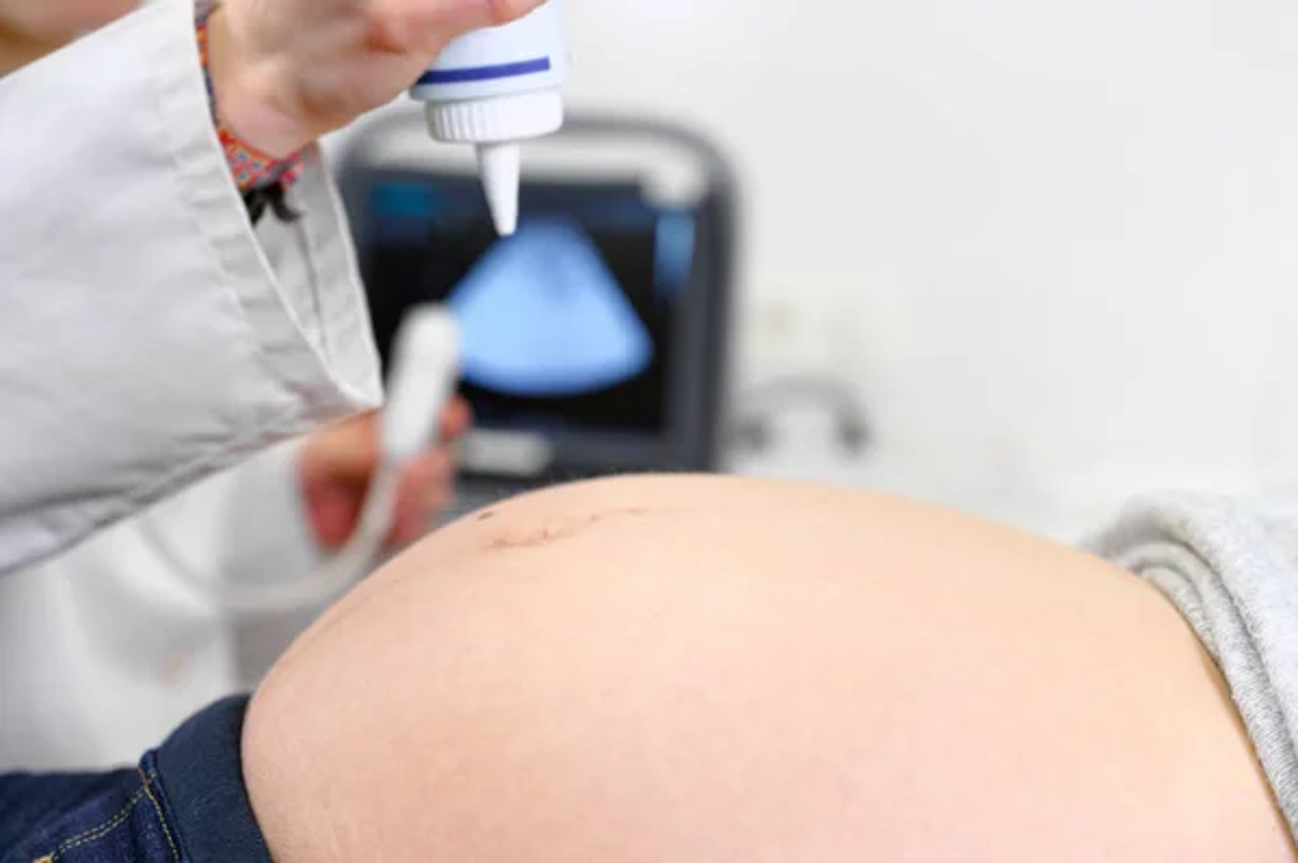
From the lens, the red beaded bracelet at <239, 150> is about 60.0 centimeters away.
